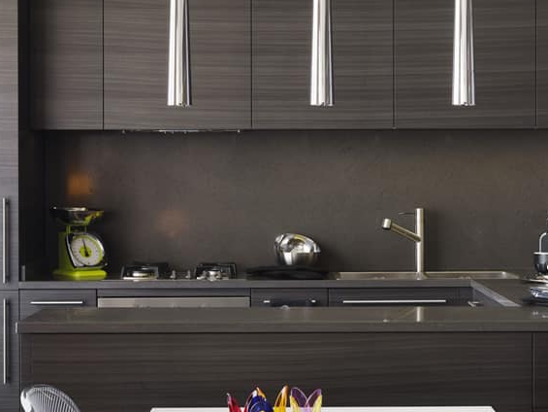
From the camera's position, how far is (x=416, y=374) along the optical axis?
3191 mm

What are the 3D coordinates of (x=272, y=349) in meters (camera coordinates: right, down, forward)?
(-0.01, 0.48, 3.20)

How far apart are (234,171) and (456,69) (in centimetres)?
303

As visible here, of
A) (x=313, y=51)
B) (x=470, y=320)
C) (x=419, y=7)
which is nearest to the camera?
(x=313, y=51)

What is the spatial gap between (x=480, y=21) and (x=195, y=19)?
4.94ft

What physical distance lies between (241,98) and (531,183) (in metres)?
1.75

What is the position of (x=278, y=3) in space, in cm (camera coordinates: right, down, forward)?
(3, -107, 498)

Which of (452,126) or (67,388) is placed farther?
(452,126)

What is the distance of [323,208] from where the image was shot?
5430mm

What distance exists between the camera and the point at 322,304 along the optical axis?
4.80 m

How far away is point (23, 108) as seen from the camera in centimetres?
489

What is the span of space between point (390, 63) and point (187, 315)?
2.17 meters

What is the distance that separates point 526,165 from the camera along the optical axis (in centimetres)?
539

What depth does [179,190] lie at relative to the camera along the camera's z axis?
5.44 m

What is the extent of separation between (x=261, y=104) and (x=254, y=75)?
0.16 m

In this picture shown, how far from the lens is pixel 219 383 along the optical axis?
3199mm

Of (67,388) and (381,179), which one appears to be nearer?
(67,388)

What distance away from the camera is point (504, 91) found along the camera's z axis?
4972 mm

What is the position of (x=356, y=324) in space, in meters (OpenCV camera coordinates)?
(0.28, 0.40, 3.17)

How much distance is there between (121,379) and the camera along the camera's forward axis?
320cm

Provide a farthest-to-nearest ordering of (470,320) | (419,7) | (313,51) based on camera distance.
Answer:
(419,7) → (470,320) → (313,51)

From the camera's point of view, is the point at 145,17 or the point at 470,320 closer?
the point at 470,320

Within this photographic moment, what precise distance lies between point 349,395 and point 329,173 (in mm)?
2380
